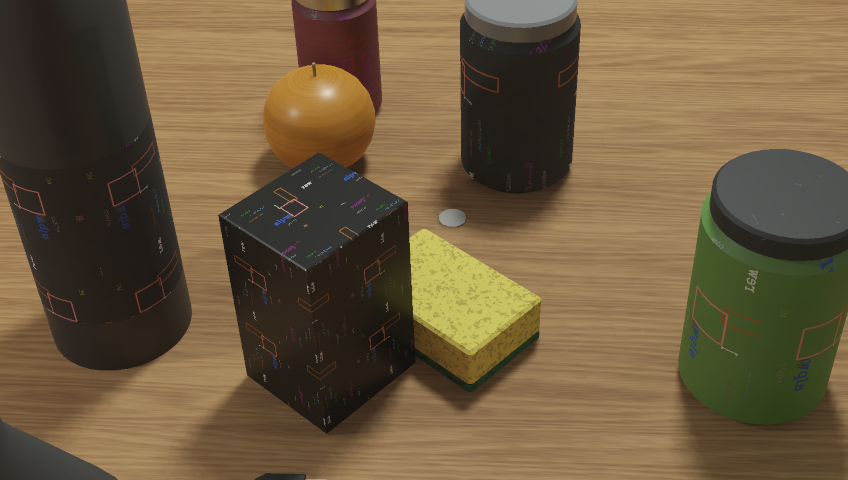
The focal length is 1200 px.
Next: the box seen at (321, 288) or the coin seen at (452, 218), which is closer to the camera? The box.
distance from camera to the point at (481, 128)? A rough figure will do. 83 centimeters.
I'd like the distance from the camera to the jar seen at (518, 91). A rough figure will do. 80 centimeters.
Check if the sponge seen at (467, 313) is closer to camera than the point at (813, 31). Yes or no? Yes.
Where along the depth axis is the point at (345, 33), counting from the camera? A rough figure will do. 87 centimeters.
What's the camera's distance to the point at (757, 266)? A rough figure will do. 61 centimeters.
dist the box seen at (321, 288) to the jar seen at (518, 91)? A rough figure will do. 24 centimeters.
